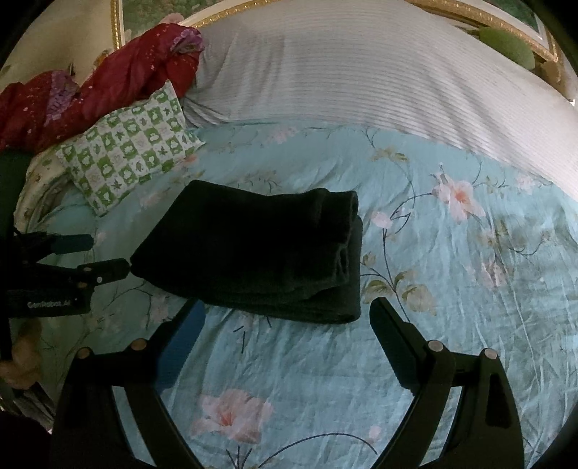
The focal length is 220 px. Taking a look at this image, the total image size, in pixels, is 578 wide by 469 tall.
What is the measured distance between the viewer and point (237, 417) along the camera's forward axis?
131 mm

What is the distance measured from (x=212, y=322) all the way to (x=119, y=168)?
1.378 feet

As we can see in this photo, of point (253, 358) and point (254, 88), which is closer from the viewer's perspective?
point (253, 358)

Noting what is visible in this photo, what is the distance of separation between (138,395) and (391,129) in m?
0.522

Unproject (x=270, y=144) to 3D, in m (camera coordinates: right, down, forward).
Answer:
(-0.034, -0.197, 0.437)

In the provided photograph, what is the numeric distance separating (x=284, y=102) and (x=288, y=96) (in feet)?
0.065

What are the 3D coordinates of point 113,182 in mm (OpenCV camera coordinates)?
(-380, -122, 368)

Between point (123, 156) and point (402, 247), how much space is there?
559 mm

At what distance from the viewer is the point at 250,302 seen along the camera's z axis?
0.190m

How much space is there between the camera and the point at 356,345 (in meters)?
0.171

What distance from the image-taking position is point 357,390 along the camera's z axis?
142 mm

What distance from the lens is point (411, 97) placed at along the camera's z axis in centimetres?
33.1

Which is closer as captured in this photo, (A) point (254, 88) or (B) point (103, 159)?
(B) point (103, 159)

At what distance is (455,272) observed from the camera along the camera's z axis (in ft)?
0.676

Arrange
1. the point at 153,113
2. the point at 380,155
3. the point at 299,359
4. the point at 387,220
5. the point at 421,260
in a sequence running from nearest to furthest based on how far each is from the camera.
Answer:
the point at 299,359, the point at 421,260, the point at 387,220, the point at 380,155, the point at 153,113

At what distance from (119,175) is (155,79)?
0.273 meters

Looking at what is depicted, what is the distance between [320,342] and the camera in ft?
0.585

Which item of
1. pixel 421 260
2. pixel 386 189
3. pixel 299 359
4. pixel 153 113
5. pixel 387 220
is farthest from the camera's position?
pixel 153 113

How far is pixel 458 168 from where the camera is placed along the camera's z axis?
12.43 inches

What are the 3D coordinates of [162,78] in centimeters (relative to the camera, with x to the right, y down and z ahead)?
(-32.1, -41.3, 39.4)

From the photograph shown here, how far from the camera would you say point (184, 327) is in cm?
8.8

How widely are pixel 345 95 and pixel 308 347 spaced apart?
462mm
